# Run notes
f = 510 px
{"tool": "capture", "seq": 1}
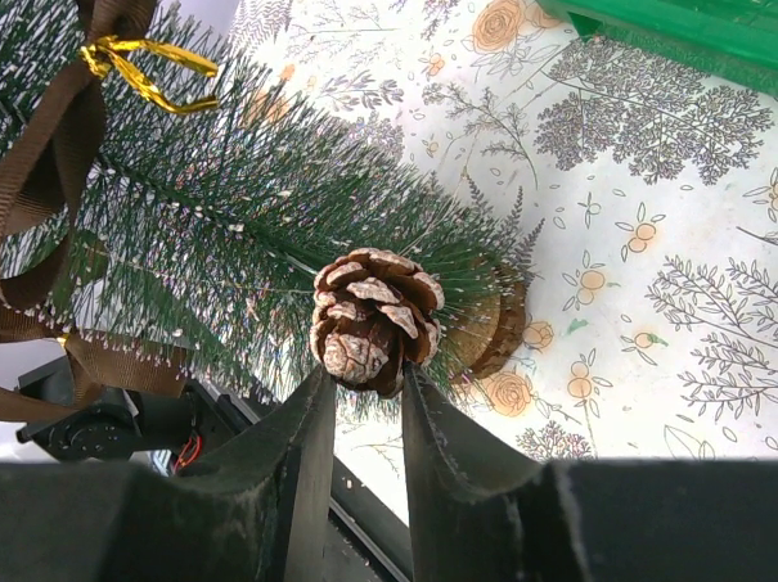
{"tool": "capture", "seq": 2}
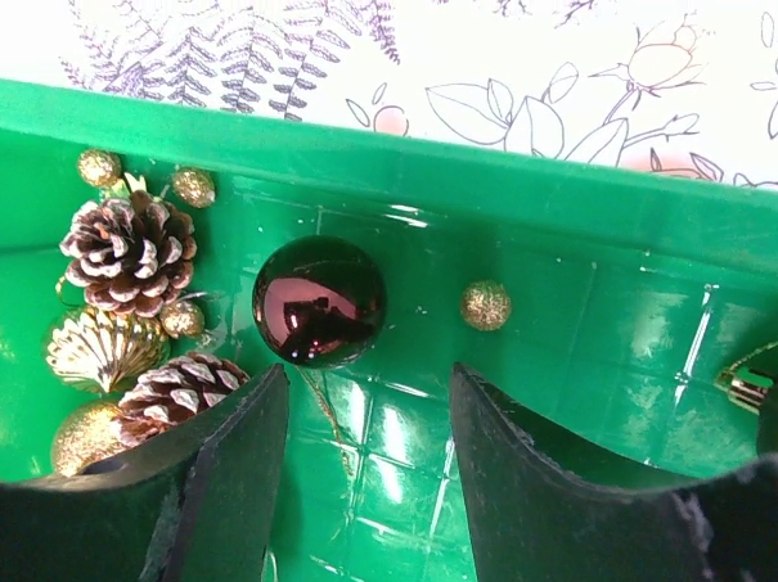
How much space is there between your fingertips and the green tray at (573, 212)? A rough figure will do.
Roughly 0.09 metres.
